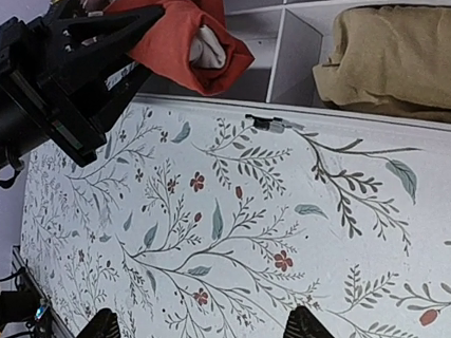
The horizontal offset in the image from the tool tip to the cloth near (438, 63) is 3.8 in right.
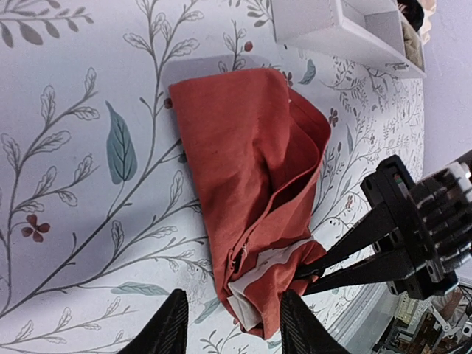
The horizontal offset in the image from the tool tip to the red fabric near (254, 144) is 0.4 in right.
